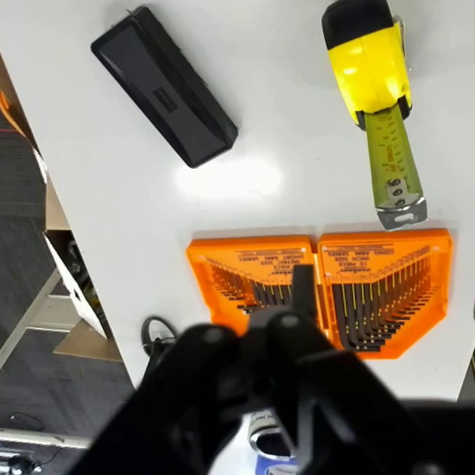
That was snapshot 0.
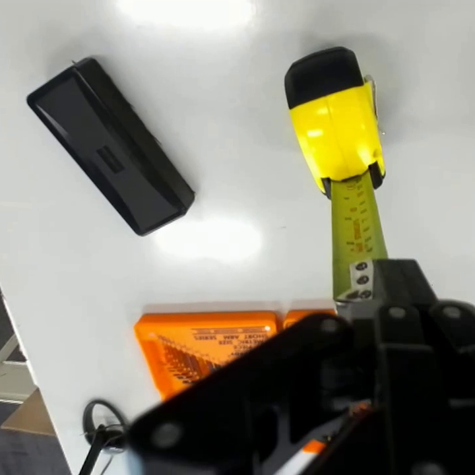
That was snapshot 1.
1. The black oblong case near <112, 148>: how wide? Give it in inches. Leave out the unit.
2.1
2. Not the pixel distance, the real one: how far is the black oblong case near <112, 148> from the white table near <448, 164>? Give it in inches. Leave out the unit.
9.3
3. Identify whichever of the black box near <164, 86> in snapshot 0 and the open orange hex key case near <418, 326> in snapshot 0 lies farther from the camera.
open orange hex key case
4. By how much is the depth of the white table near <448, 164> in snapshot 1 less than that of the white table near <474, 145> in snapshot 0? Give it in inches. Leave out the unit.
2.4
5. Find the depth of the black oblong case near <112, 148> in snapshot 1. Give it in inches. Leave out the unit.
13.0
